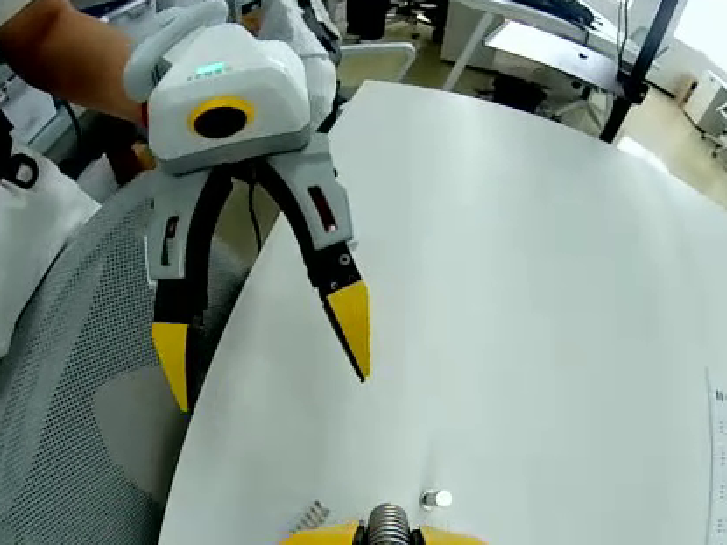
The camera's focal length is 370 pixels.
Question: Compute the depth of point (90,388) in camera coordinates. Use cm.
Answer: 24.9 cm.

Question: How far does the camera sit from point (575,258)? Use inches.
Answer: 15.8 in.

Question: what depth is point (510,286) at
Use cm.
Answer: 37.2 cm.

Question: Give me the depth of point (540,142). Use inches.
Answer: 21.4 in.

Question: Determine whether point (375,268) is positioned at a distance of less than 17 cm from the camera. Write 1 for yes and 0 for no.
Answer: 0

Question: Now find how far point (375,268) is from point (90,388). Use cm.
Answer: 29.8 cm.

